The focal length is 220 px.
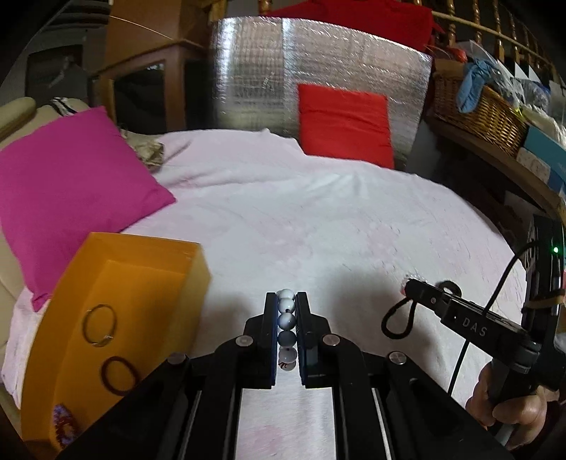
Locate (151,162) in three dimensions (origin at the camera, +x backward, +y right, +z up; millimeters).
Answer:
(-444, -324, 203)

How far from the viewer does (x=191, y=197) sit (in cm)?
45.7

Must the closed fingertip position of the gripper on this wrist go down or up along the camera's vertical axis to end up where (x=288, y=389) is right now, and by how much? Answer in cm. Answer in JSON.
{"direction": "down", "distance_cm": 10.9}

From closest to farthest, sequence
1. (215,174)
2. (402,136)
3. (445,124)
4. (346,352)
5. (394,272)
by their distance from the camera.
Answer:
(346,352) < (394,272) < (215,174) < (445,124) < (402,136)

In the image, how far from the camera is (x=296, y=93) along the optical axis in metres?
0.793

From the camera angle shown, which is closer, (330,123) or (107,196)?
(107,196)

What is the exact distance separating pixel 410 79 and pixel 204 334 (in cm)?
119.0

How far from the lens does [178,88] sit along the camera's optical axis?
0.593m

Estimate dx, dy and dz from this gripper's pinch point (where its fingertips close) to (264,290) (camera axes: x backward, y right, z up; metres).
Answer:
(-0.141, -0.022, -0.024)

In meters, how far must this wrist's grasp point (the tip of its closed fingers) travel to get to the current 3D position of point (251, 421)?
0.136

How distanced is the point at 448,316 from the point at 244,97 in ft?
3.383

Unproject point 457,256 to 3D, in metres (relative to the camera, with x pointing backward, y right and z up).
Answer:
(-0.339, 0.357, -0.026)

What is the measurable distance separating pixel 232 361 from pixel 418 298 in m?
0.177

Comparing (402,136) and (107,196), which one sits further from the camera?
(402,136)

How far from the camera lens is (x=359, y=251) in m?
0.336

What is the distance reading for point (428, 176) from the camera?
1020 millimetres

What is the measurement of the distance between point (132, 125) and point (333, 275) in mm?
968

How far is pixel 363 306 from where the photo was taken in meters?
0.260

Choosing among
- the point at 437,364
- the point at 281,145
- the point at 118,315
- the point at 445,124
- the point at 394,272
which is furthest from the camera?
the point at 445,124

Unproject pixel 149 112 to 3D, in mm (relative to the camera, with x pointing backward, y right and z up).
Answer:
(-644, -539, 533)

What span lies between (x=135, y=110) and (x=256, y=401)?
102.4 cm

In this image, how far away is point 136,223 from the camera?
0.366m

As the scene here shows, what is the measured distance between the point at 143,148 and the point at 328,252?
506 mm

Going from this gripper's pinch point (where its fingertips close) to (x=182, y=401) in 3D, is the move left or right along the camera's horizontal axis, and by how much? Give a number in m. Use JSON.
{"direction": "left", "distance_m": 0.031}

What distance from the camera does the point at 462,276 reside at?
299 millimetres

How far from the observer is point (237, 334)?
0.222m

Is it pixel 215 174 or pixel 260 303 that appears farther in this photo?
pixel 215 174
